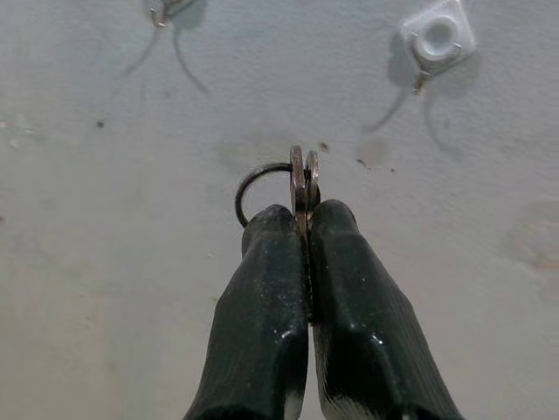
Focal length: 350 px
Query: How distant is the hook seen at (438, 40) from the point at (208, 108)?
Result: About 195 mm.
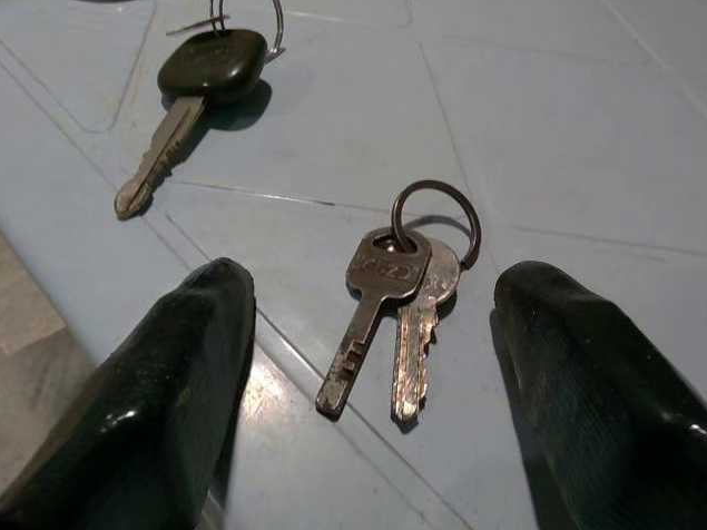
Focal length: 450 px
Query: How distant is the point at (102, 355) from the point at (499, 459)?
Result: About 84 mm.
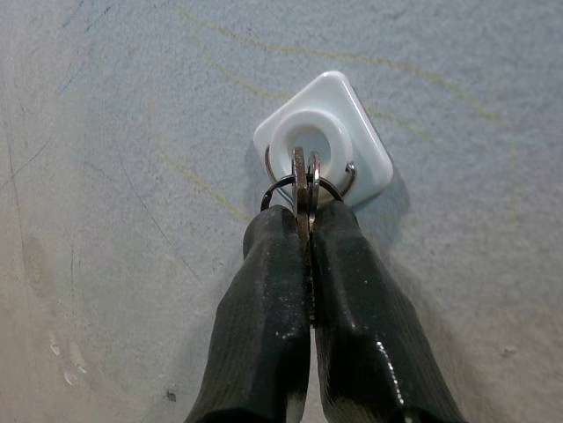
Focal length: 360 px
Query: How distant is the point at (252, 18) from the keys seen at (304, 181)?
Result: About 60 mm.
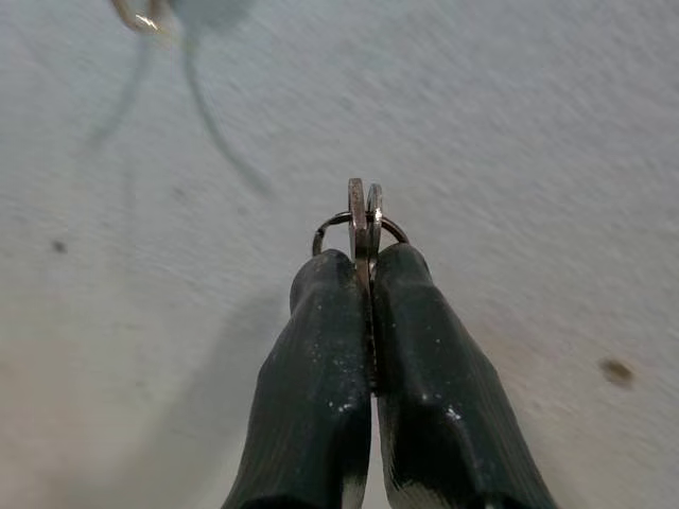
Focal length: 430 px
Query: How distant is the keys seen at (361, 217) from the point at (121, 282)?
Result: About 145 mm.
